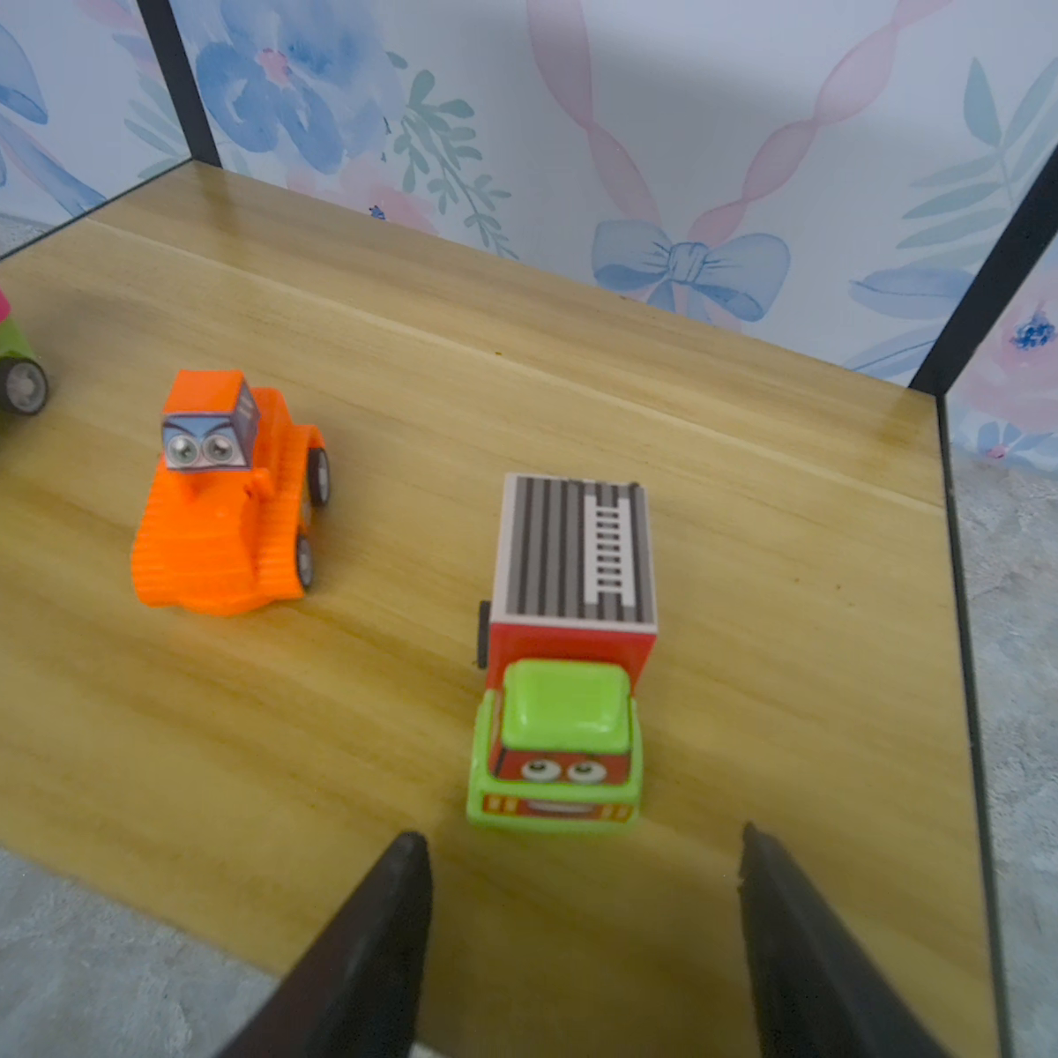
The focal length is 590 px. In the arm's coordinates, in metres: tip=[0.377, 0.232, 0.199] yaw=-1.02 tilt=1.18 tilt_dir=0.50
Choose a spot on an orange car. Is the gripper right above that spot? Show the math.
Orange car: pixel (243, 468)
Where the gripper would land: (571, 882)
Offset right in the picture ≈ -0.066 m
Offset up in the picture ≈ 0.061 m
Picture right, in the arm's axes = (cos(yaw), sin(yaw)) = (cos(-1.02), sin(-1.02)) = (0.523, -0.852)
Picture up, in the arm's axes = (-sin(yaw), cos(yaw)) = (0.852, 0.523)
Move = offset right × picture right + offset up × picture up = -0.066 × (0.523, -0.852) + 0.061 × (0.852, 0.523) = (0.017, 0.088) m
New position = tip + move = (0.377, 0.232) + (0.017, 0.088) = (0.394, 0.320) m
Length of the move = √(0.017² + 0.088²) = 0.090 m
Lined up (within 0.02 m)? 0.090 ≥ 0.02, so no
